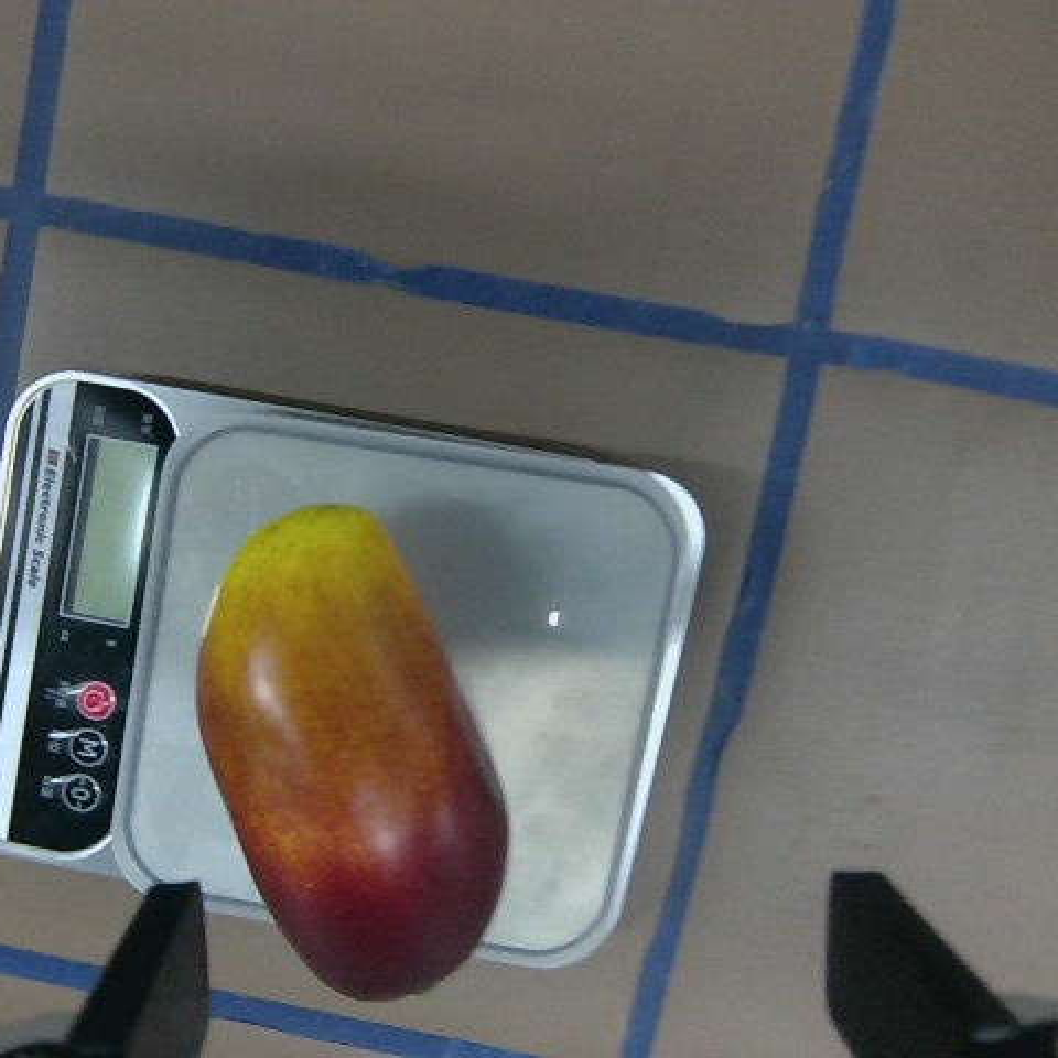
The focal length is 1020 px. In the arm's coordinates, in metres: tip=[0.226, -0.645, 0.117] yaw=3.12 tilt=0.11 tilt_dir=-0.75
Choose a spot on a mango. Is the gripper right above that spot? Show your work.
Mango: pixel (347, 754)
Spot straight below the gripper: (513, 720)
Gap right in the picture ≈ -0.036 m
Gap up in the picture ≈ 0.007 m (measured parallel to the ground, though from here the point appears below the landing spot)
Picture right, in the arm's axes = (cos(yaw), sin(yaw)) = (cos(3.12), sin(3.12)) = (-1.000, 0.022)
Picture up, in the arm's axes = (-sin(yaw), cos(yaw)) = (-0.022, -1.000)
Move = gap right * picture right + gap up * picture up = -0.036 * (-1.000, 0.022) + 0.007 * (-0.022, -1.000) = (0.036, -0.008) m
New position = tip + move = (0.226, -0.645) + (0.036, -0.008) = (0.262, -0.653) m
Distance to move = sqrt(0.036^2 + (-0.008)^2) = 0.037 m
Lined up (within 0.02 m)? 0.037 >= 0.02, so no
